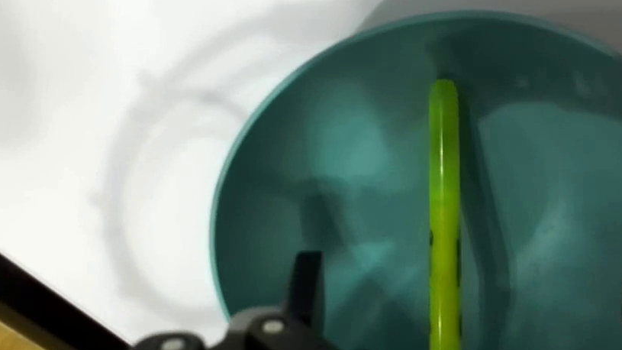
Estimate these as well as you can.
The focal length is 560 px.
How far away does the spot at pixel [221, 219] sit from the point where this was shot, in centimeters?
19.5
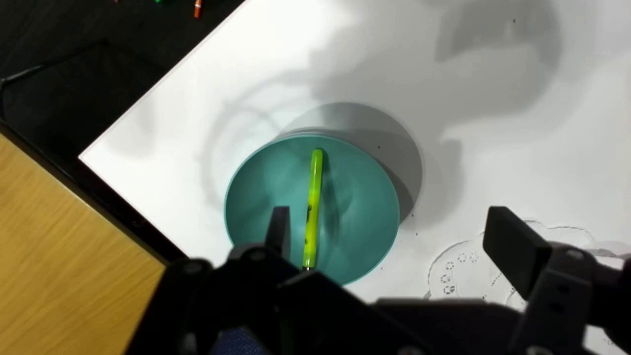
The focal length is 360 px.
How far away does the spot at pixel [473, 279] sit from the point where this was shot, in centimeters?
46.2
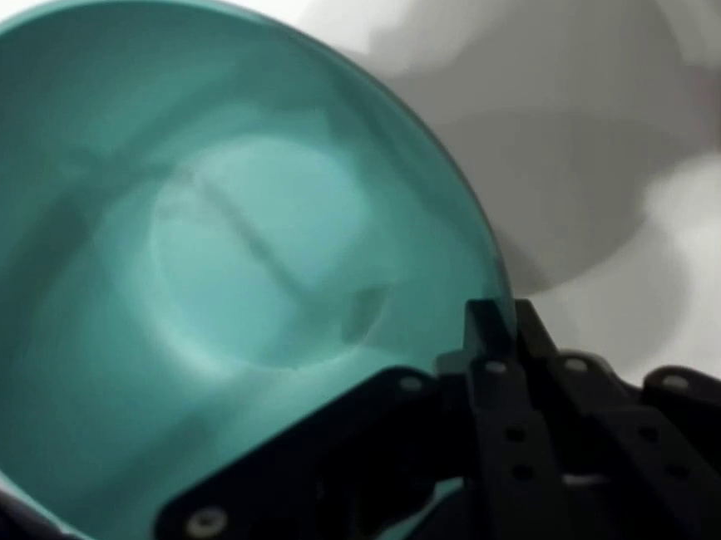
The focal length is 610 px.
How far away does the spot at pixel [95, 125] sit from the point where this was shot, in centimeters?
17.4
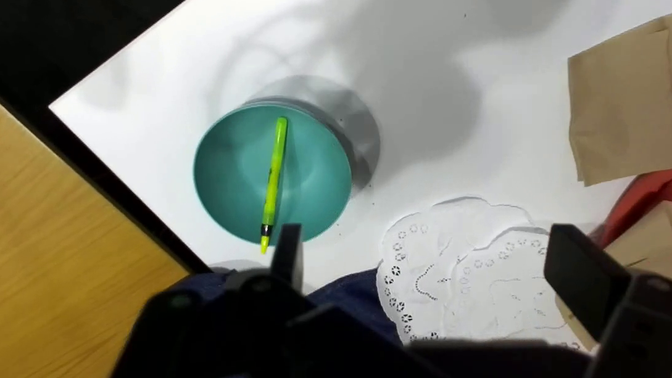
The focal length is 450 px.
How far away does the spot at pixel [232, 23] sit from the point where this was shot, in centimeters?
47.8
